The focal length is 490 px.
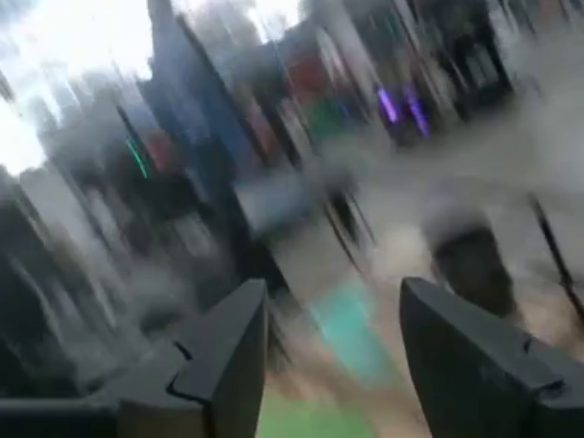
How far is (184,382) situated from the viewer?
6.2 cm

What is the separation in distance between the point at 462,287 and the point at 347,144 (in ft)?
14.114

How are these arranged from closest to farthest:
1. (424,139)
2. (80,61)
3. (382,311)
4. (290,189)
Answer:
(382,311)
(290,189)
(80,61)
(424,139)

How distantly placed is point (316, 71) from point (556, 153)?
7.329ft

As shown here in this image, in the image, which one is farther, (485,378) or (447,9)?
(447,9)

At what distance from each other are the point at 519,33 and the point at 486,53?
0.377 m

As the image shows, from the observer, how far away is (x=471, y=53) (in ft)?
15.818

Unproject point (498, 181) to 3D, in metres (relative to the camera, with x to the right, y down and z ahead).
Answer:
(1.422, -0.255, 3.371)

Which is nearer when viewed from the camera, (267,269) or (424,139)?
(267,269)

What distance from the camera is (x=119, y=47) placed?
2.557 meters

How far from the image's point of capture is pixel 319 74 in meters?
4.626

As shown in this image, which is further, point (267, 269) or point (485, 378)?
point (267, 269)

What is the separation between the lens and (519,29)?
479.7 centimetres

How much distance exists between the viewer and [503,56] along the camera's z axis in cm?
484.6

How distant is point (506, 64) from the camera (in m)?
4.862

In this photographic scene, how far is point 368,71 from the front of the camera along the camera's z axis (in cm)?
472.0

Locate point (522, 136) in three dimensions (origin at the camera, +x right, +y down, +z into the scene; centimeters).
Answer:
(188.7, -67.4, 399.5)

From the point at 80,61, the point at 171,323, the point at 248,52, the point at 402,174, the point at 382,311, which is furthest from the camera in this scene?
the point at 402,174

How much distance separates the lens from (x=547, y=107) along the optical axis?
4.378 metres

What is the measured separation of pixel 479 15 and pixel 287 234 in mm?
4385

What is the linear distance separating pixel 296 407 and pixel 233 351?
2.396ft

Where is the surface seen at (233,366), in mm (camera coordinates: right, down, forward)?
(-8, 21, 70)

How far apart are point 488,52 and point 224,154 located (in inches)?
168.47
